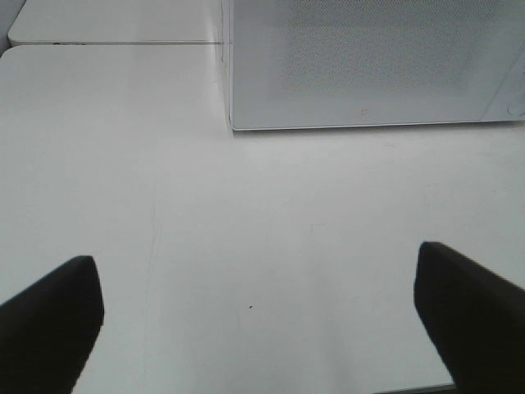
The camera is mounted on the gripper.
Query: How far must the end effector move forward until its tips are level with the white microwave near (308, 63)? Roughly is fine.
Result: 15 inches
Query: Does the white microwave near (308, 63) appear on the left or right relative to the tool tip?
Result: right
